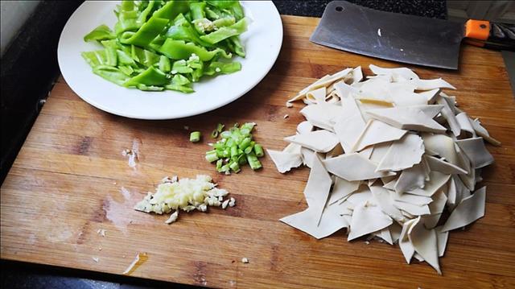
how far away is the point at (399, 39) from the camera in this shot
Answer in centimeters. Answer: The camera is 77.0 cm from the point at (399, 39).
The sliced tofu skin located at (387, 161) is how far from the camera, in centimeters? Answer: About 62.1 cm from the camera.
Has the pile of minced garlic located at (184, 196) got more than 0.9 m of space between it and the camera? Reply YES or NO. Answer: NO
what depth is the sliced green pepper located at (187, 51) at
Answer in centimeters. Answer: Around 72.4 cm.
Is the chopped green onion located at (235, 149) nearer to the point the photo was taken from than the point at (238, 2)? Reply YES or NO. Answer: YES
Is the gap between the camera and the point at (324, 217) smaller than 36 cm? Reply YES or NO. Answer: NO
